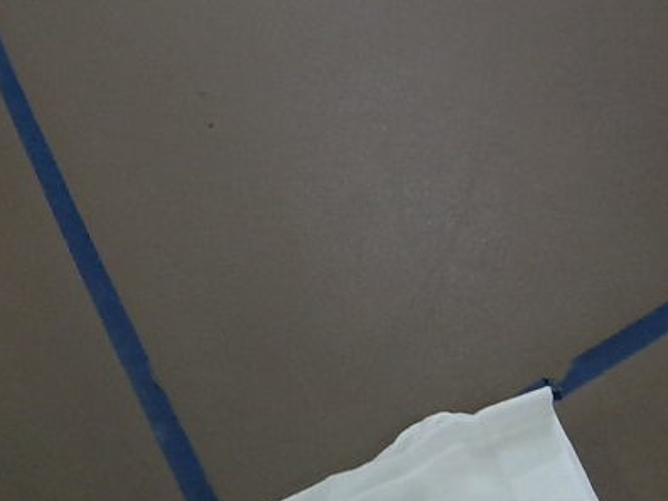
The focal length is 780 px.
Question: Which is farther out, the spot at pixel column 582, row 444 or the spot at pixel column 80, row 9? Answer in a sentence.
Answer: The farther one is the spot at pixel column 80, row 9.

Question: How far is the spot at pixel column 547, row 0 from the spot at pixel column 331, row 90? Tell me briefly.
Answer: approx 11.4 cm

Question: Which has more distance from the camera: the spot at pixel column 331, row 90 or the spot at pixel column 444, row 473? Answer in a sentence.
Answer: The spot at pixel column 331, row 90 is the more distant one.

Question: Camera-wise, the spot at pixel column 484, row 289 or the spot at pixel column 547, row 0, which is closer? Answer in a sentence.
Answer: The spot at pixel column 484, row 289 is closer to the camera.

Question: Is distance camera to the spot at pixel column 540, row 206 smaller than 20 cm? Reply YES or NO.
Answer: NO

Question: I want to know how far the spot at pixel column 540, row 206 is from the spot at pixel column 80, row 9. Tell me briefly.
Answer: Around 26.5 cm.

